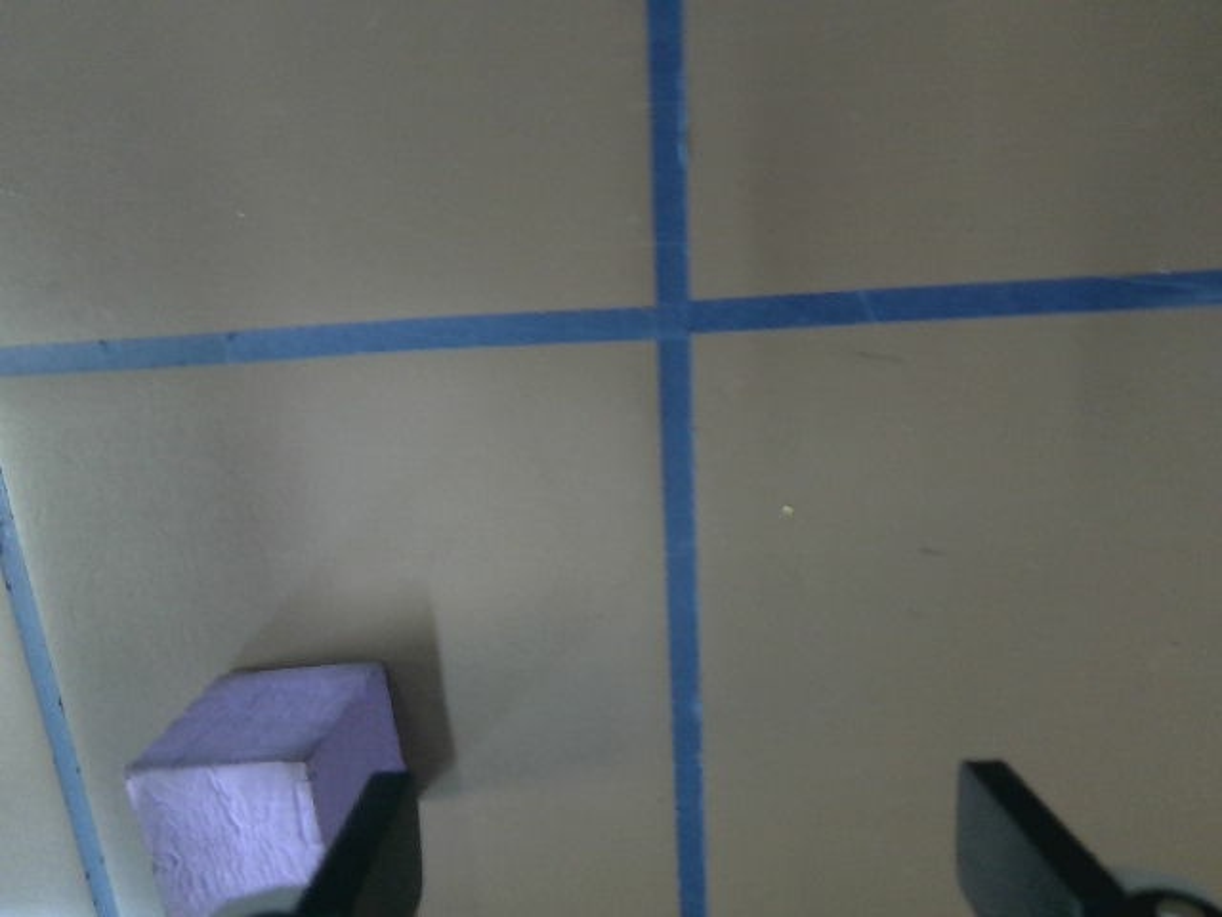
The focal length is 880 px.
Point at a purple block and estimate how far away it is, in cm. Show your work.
Pixel: (243, 791)
Opposite edges: (141, 821), (395, 739)
Size in the image = sqrt((395 - 141)^2 + (821 - 739)^2) = 267 px
True size: about 8.1 cm
Distance from the camera = focal length * true size / size in the image = 880 * 8.1 / 267 = 26.7 cm
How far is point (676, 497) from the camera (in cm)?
27.8
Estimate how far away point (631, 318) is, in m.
0.264
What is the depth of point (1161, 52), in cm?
22.8
